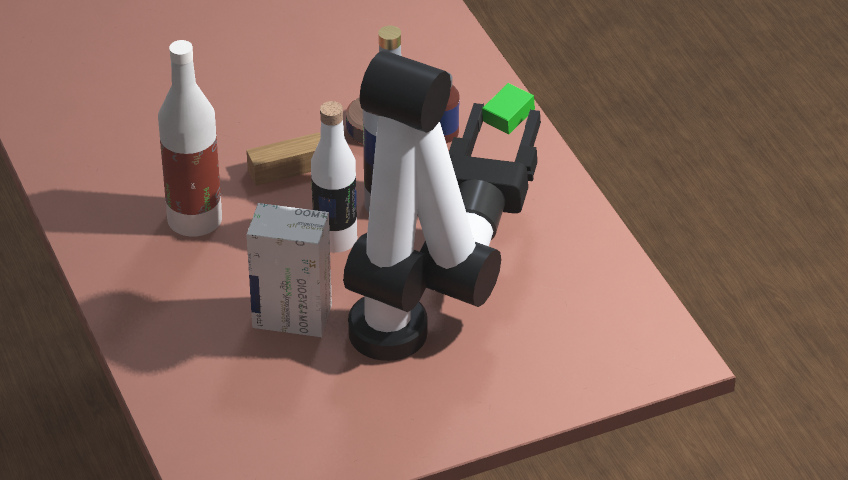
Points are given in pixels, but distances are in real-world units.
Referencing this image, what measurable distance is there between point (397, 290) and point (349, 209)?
0.766ft

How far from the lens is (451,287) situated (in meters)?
3.29

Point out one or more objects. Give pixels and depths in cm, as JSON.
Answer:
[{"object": "bottle", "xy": [189, 150], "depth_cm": 340.3}, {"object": "box", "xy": [289, 269], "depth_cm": 329.0}]

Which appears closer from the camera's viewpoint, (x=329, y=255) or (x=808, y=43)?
(x=329, y=255)

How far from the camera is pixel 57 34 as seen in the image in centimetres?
383.8

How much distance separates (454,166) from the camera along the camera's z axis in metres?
3.40

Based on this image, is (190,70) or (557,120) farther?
(557,120)

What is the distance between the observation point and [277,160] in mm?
3570

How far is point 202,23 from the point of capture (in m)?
3.86

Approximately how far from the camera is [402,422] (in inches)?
128.00

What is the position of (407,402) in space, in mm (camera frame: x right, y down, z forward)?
(-21, 209, 3277)

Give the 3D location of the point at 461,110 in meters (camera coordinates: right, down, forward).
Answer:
(0.054, -0.188, 3.707)

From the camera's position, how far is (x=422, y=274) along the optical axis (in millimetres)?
3285

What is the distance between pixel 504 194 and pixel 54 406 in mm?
1185

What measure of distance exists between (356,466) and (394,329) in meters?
0.21

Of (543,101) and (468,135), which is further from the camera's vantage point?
(543,101)

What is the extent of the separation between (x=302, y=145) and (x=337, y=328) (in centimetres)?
33.5

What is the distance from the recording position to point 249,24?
3.86 meters
